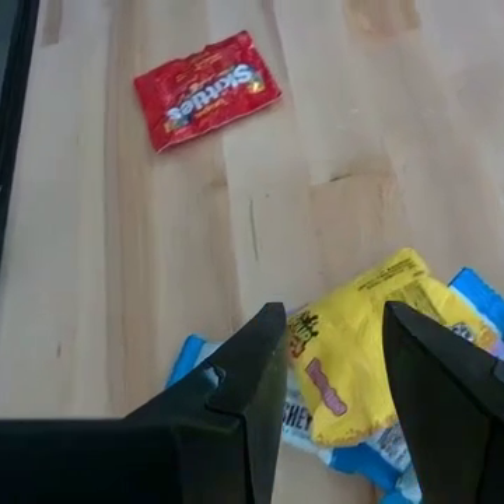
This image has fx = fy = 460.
- Is it an upward or downward move in the gripper's image to point at the yellow packet located at 357,340?
= down
- How far laterally do the gripper fingers have to travel to be aligned with the yellow packet located at 357,340 in m?
= right: 0.010
- How far ahead of your fingertips is the yellow packet located at 357,340, counting only the way the gripper faces in m? Digits only.
= 0.055
